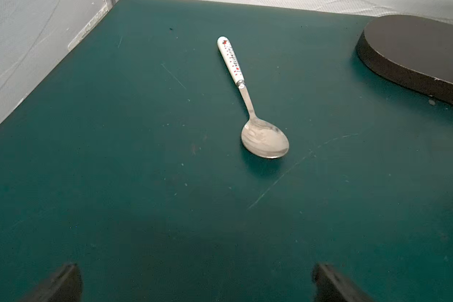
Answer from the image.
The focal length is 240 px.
TCP lateral offset to the whole spoon located at (264, 140) (cm) ... right by 5
forward reach from the gripper tips to the whole spoon located at (264, 140) (cm) ... 11
